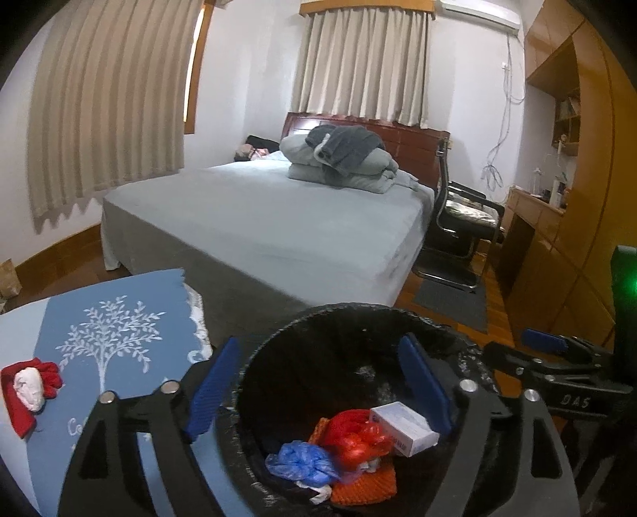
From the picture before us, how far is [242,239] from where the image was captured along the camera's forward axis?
2.161 ft

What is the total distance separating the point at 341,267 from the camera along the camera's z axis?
1.886 ft

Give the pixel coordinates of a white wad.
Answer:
[30,388]

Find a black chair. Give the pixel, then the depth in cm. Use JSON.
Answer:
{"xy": [462, 223], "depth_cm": 129.1}

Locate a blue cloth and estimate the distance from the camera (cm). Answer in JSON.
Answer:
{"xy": [120, 318], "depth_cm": 28.4}

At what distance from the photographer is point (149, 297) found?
1.117ft

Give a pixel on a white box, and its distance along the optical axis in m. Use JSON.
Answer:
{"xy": [406, 428], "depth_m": 0.261}

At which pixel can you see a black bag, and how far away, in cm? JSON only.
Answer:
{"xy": [358, 330], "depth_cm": 36.0}

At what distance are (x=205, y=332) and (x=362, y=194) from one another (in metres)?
1.188

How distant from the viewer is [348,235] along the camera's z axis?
0.747 metres

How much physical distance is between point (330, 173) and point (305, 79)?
163.5 cm

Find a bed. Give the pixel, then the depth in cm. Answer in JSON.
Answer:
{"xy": [271, 223], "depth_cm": 77.6}

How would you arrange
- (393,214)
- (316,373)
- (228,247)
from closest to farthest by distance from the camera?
(316,373)
(228,247)
(393,214)

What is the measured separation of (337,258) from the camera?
1.980ft

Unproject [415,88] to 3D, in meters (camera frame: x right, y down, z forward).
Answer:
(0.901, -1.692, 1.659)

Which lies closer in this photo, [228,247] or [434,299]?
[228,247]

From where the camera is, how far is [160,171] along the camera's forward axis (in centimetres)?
173.7

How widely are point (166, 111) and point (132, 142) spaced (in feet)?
1.397

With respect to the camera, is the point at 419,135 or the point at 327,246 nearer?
the point at 327,246

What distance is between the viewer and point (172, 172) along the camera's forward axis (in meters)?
1.851

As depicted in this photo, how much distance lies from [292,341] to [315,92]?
2687 millimetres

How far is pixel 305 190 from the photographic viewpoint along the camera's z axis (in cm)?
125.0

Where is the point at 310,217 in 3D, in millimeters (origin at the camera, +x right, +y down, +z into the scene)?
(-28, -191, 860)
